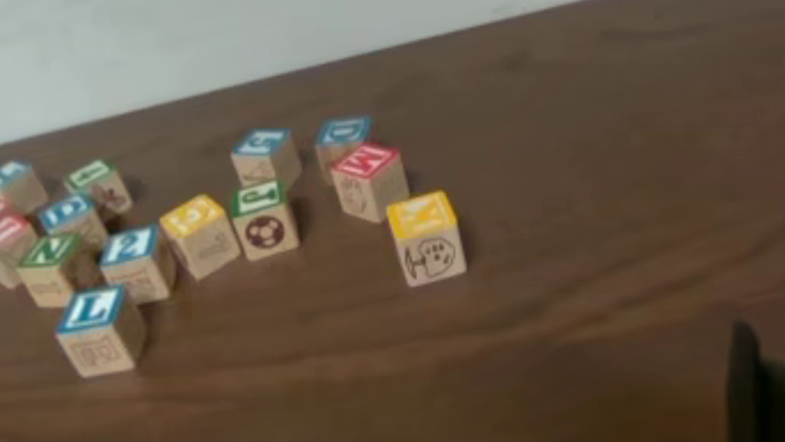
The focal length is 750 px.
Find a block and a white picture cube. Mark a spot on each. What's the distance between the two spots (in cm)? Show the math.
Block: at (422, 218), depth ≈ 35.9 cm
White picture cube: at (101, 330), depth ≈ 35.3 cm
Offset in the image plane ≈ 16.2 cm
Depth offset = 35.9 − 35.3 = 0.6 cm
Straight-line distance = √(offset in the image plane² + depth offset²) = √(16.2² + 0.6²) = 16.2 cm
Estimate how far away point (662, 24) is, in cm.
53.3
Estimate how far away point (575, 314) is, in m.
0.324
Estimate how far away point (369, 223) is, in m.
0.421
